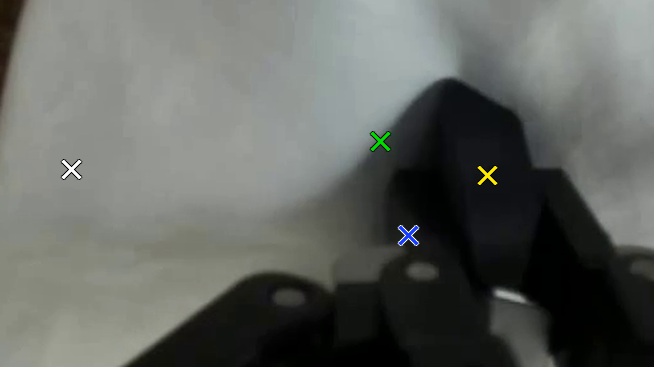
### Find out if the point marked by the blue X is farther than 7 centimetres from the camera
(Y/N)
Y.

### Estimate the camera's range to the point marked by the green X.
The depth is 15.3 centimetres.

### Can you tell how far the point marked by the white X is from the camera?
I'd say 15.5 centimetres.

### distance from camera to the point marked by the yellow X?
Its depth is about 14.3 centimetres.

